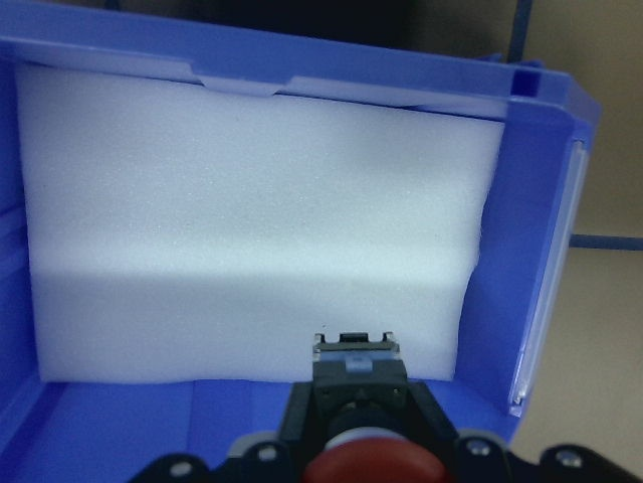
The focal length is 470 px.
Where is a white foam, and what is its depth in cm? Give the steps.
Location: (211, 228)
Edge pixels: (28, 221), (470, 272)
Size in pixels = √((470 − 28)² + (272 − 221)²) = 445 px
Real size ≈ 25.6 cm
Distance from the camera = focal length × real size ÷ size in pixels = 470 × 25.6 ÷ 445 = 27.0 cm
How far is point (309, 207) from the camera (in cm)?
27.0
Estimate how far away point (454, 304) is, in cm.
30.4
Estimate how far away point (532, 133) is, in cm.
26.0
